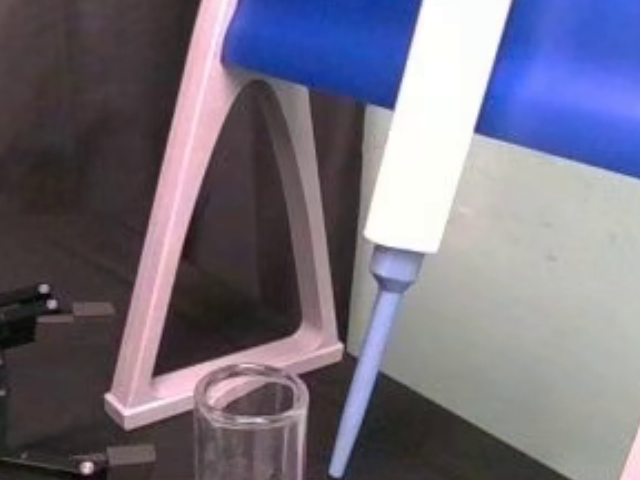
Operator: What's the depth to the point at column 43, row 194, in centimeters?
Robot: 78.3cm
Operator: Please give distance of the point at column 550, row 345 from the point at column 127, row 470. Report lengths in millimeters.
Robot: 629mm
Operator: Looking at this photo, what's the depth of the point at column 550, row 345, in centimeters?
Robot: 87.9cm
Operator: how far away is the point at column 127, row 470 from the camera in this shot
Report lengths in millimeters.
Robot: 319mm
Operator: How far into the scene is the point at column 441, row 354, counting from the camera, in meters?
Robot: 0.984m
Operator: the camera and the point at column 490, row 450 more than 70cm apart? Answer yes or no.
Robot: No
